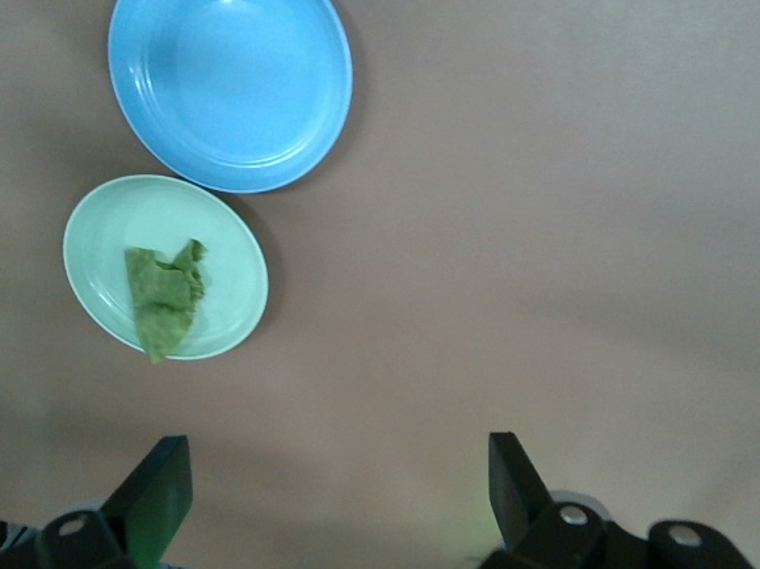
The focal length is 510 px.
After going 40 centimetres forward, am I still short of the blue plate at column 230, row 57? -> no
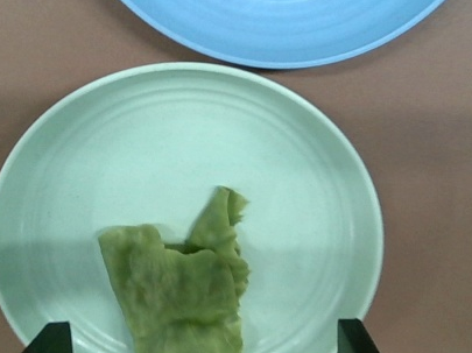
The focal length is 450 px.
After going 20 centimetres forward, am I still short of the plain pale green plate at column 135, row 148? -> no
